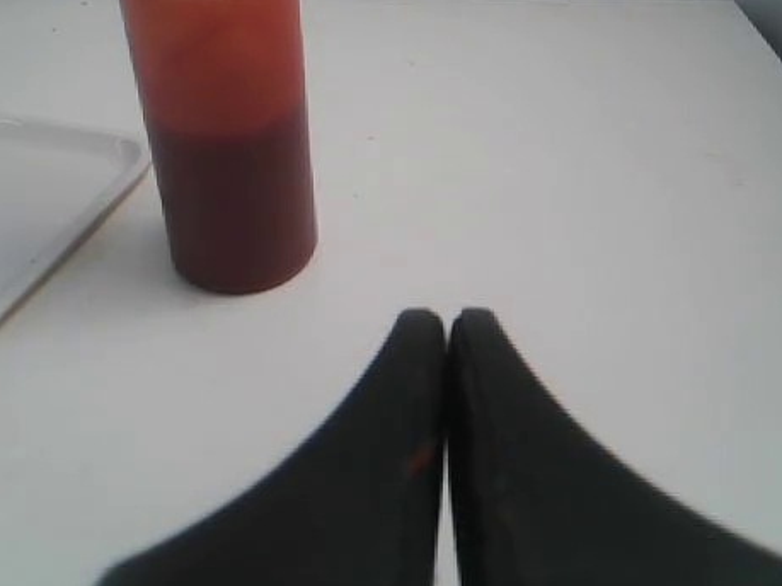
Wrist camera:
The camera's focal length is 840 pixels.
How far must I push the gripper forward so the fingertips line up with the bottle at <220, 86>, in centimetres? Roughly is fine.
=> approximately 22 centimetres
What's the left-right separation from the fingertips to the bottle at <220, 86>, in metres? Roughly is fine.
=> 0.08 metres to the left
